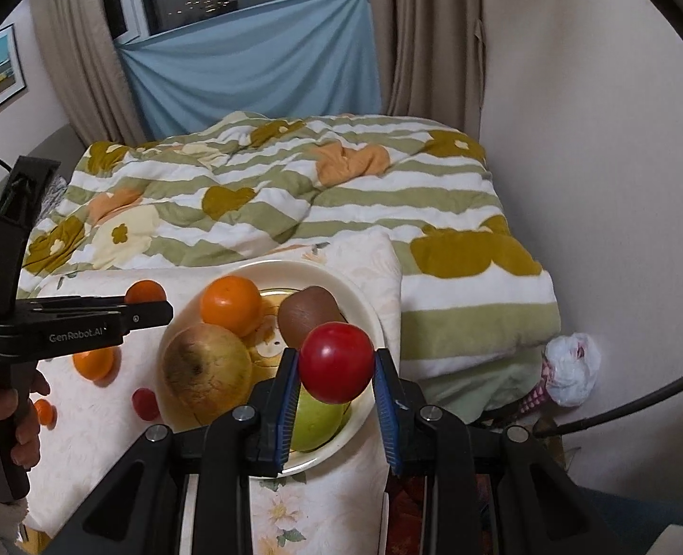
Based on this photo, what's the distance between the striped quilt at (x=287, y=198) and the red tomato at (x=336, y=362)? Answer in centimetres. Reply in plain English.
I get 60.8 cm.
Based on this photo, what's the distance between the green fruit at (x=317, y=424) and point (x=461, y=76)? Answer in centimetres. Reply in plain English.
I get 133.4 cm.
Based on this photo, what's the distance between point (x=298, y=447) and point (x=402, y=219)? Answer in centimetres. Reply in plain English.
I get 53.4 cm.
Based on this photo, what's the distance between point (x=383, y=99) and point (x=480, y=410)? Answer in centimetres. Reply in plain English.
I get 126.7 cm.
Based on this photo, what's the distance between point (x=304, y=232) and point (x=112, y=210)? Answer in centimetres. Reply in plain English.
I get 73.8 cm.
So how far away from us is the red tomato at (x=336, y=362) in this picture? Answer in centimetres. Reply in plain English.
Approximately 10.4 cm.
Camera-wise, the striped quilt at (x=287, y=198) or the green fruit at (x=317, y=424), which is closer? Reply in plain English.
The green fruit, I think.
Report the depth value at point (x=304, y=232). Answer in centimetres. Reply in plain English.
64.2 cm or so.
